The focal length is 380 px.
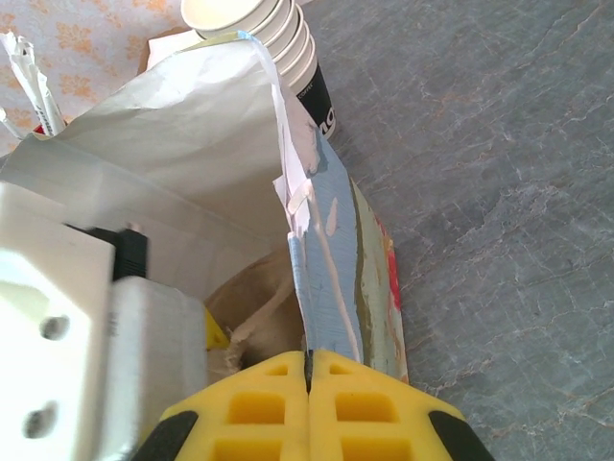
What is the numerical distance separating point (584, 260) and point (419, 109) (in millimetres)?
218

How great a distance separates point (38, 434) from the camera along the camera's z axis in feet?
0.260

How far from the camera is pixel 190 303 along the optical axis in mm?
107

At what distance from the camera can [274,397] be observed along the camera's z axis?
7.0 cm

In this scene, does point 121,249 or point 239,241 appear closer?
point 121,249

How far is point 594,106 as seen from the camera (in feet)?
1.131

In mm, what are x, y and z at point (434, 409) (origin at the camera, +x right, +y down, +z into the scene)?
(21, 31, 63)

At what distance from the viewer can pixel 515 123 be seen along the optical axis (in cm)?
36.6

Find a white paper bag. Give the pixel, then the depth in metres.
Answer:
[192,154], 0.213 metres

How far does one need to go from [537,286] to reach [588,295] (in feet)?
0.114

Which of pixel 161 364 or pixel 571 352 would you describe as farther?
pixel 571 352

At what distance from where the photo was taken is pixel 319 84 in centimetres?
37.8

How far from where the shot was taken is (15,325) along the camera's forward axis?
9.2cm

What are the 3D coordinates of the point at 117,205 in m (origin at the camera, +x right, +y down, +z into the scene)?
(-0.110, -0.013, 0.212)

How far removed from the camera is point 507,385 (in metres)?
0.289

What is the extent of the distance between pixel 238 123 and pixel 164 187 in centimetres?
7.4

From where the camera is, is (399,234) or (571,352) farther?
(399,234)

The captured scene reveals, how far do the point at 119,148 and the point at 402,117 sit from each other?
0.308 m
